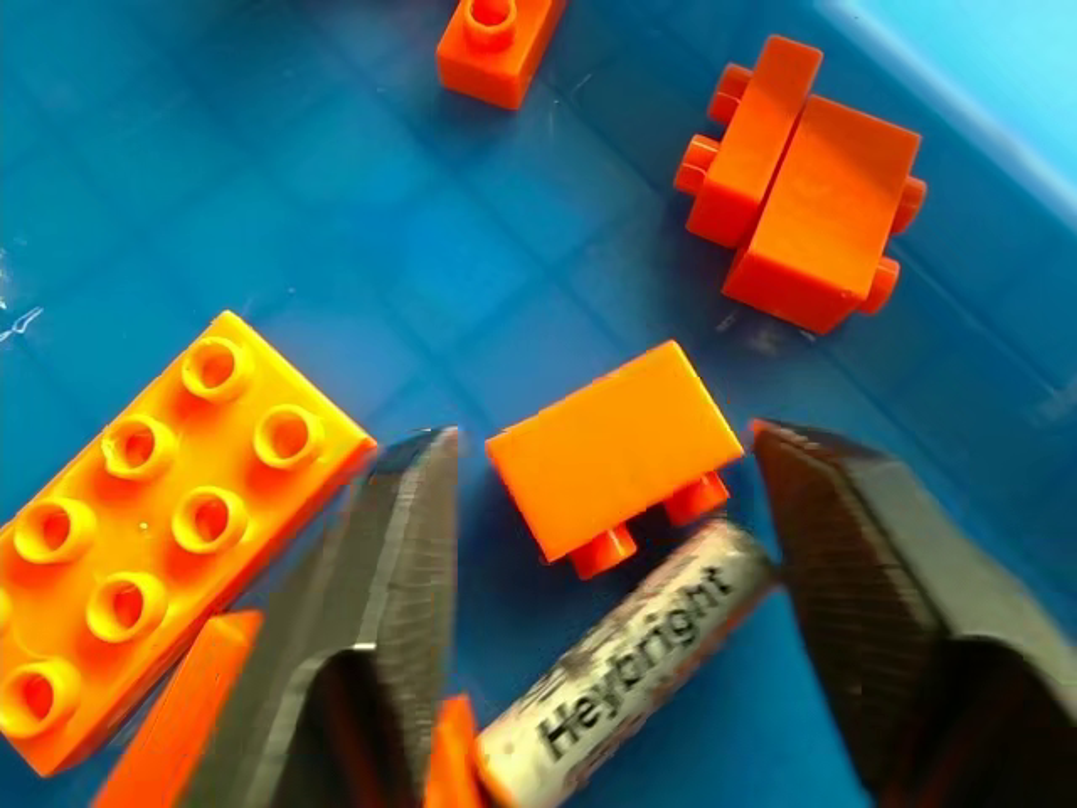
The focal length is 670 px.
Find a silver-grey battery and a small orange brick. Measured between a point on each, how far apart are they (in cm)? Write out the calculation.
Silver-grey battery: pixel (631, 664), depth ≈ 8.9 cm
Small orange brick: pixel (615, 445), depth ≈ 9.6 cm
Difference across the image ≈ 2.9 cm
Depth difference = 9.6 − 8.9 = 0.7 cm
Distance = √(difference across the image² + depth difference²) = √(2.9² + 0.7²) = 3.0 cm
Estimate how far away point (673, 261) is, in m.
0.121
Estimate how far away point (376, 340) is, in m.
0.119
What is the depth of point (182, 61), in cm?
13.5
